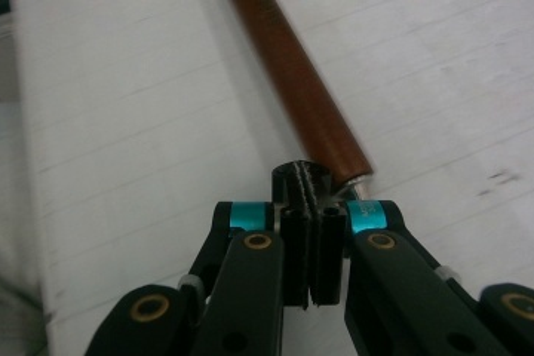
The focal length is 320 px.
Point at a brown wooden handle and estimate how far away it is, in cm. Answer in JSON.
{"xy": [324, 131], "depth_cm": 10.8}
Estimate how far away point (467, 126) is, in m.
0.119
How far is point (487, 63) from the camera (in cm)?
12.8
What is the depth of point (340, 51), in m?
0.136
